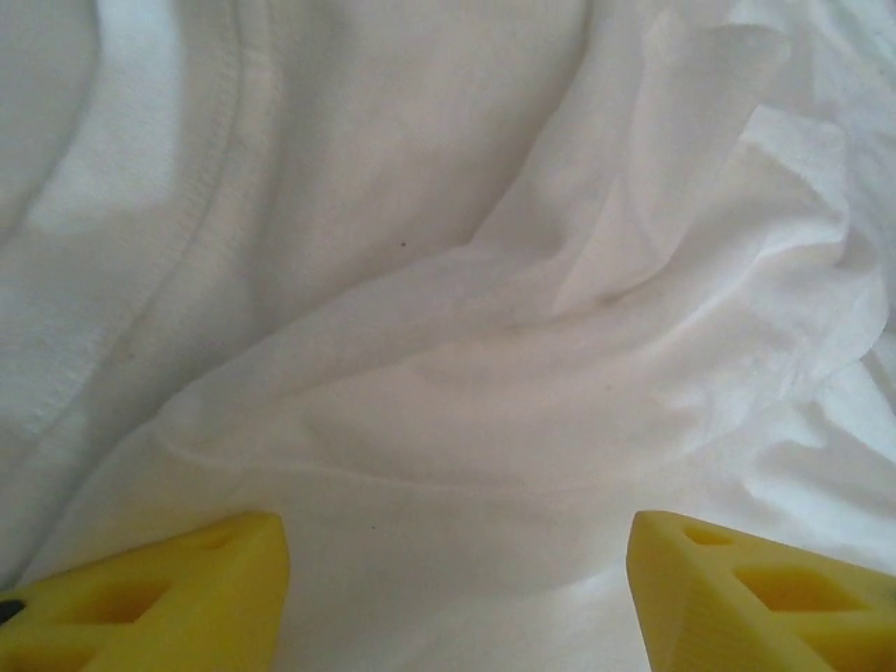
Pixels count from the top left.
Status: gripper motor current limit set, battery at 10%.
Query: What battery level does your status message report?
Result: 10%
Query: Please report the up or down distance, in the wrist camera image, between the gripper's pointing line and the point near <462, 322>. (Unit: cm)
Result: Up by 2.3 cm
Query: What's the left-right separation from the fingertips to the point near <462, 322>? (Unit: cm)
Result: Right by 0.1 cm
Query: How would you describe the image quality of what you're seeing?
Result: Slightly soft and grainy
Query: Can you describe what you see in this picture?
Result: Crumpled white fabric fills the view, with the two yellow fingers of my gripper showing at the bottom corners.
Query: how far forward along the approach axis is the point near <462, 322> relative to the finger tips
(Unit: cm)
Result: Around 3.8 cm
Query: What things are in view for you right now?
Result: Wrinkled white cloth and two yellow gripper fingers.
